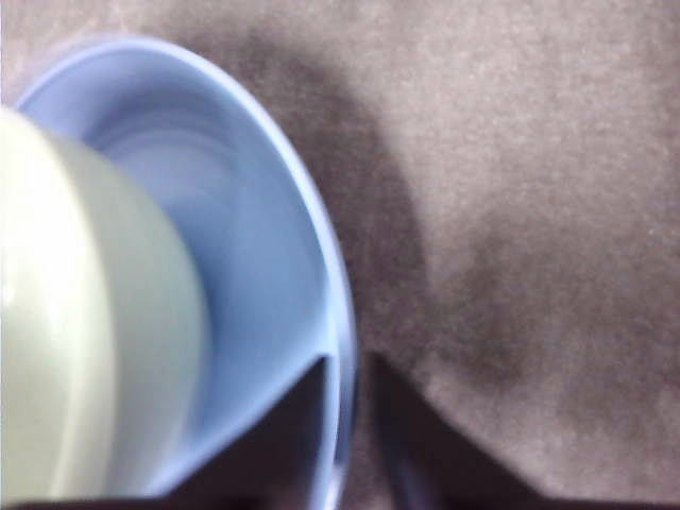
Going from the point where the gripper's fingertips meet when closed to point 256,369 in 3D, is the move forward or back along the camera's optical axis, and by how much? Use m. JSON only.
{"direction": "forward", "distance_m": 0.030}

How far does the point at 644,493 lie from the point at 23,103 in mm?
261

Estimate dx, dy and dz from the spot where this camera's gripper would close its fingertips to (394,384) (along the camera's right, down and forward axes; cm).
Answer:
(0.9, -0.2, -2.2)

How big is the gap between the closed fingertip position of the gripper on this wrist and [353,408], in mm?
18

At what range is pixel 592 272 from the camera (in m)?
0.112

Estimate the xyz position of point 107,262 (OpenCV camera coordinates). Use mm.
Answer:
(-53, 2, 106)

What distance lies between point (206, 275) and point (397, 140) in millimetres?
79

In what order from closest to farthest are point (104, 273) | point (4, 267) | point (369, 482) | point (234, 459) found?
point (234, 459) < point (104, 273) < point (369, 482) < point (4, 267)

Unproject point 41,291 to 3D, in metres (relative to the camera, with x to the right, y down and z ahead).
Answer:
(-0.104, 0.013, 0.164)

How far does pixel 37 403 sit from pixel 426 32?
166 mm

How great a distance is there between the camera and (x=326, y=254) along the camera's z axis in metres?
0.140

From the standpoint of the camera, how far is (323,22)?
149 mm

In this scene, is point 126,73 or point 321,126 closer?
point 321,126

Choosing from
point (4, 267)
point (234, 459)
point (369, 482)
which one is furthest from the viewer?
point (4, 267)

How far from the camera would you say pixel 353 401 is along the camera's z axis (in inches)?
5.28

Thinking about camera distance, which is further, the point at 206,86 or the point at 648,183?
the point at 206,86

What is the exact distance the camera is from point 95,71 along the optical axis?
186 mm

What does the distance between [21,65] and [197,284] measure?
0.562 ft

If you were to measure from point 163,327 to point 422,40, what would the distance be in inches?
4.06

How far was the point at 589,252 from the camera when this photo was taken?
4.42 inches

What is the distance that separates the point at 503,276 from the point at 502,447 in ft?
0.140

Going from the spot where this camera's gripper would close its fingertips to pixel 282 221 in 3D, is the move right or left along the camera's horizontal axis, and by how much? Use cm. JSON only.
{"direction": "left", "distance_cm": 2.1}

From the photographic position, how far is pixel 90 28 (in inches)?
8.13

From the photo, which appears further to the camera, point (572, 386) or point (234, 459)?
point (572, 386)

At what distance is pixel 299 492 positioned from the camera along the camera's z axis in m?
0.082

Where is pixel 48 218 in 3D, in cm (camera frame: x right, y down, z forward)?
(-6.7, -0.8, 10.8)

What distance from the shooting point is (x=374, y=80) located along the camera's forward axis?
14.1 centimetres
